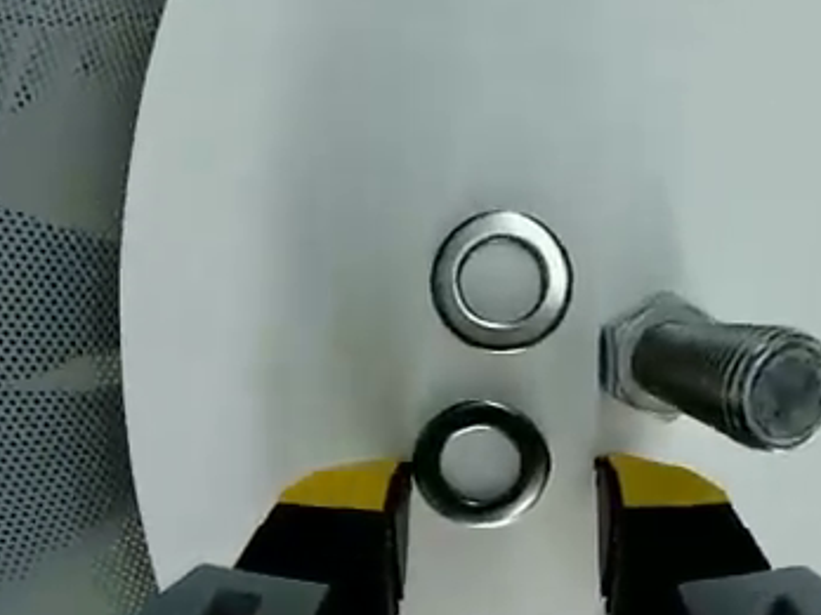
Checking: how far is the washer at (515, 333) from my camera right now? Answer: around 13 cm
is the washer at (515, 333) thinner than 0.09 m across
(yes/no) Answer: yes
